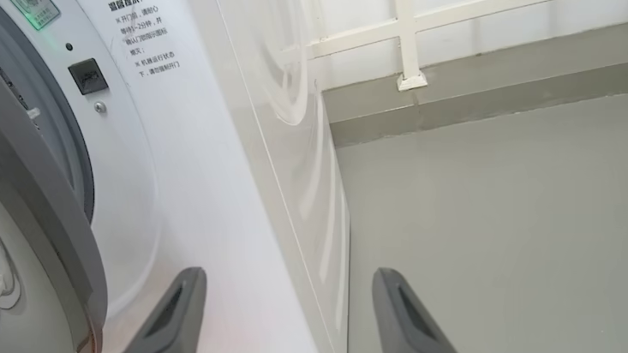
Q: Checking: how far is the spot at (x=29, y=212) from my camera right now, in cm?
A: Its depth is about 21.5cm.
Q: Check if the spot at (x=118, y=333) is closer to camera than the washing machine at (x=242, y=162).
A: No
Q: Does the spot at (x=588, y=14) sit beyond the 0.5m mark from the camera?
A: Yes
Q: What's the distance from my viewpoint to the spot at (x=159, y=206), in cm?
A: Maybe 34.3cm.
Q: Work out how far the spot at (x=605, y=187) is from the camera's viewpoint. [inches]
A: 30.8in, roughly.
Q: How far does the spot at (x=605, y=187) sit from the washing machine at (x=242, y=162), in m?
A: roughly 0.735m
